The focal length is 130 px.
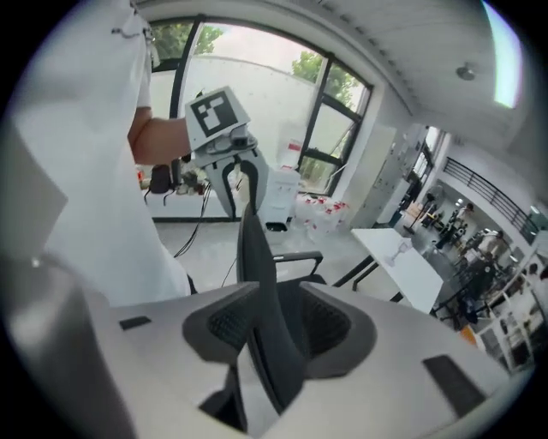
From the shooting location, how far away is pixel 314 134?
5.724 ft

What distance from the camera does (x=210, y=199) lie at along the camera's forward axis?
148.8 centimetres

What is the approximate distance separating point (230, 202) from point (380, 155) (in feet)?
7.147

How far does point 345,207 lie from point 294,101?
176.8cm

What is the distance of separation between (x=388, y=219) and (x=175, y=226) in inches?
156.38

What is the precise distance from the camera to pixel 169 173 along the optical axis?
4.362 ft

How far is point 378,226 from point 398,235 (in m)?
1.738

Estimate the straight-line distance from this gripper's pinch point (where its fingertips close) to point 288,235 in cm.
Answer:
173.9

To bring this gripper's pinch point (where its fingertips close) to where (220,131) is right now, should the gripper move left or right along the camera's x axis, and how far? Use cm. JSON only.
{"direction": "left", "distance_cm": 7.4}

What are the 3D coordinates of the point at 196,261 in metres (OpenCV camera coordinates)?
(-0.834, 0.450, 1.151)

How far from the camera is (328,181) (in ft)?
7.886

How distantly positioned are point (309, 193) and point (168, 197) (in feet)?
7.162

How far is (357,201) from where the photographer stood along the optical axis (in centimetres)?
191.2

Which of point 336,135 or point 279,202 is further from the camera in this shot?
point 336,135

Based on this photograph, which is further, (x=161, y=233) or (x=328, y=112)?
(x=328, y=112)

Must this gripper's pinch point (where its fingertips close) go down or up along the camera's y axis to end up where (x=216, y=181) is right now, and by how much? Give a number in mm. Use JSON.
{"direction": "up", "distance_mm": 112}

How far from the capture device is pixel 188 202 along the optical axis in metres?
1.411

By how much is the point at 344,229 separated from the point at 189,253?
235.9 cm

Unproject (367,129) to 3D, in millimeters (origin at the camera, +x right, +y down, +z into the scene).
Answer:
(1435, -1426, 1585)

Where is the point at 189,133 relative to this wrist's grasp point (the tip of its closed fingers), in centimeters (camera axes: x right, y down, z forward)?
(-11.6, -17.0, 3.3)

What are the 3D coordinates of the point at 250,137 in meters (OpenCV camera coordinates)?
(-0.045, -0.129, 0.186)

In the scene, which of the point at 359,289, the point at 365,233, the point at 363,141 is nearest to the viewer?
the point at 365,233

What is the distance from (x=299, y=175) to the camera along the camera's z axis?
1.370 m

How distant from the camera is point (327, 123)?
1.672 metres

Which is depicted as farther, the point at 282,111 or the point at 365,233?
the point at 282,111

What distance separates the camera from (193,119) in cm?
13.4

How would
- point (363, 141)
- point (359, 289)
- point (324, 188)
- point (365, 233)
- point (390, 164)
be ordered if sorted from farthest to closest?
point (324, 188), point (363, 141), point (390, 164), point (359, 289), point (365, 233)
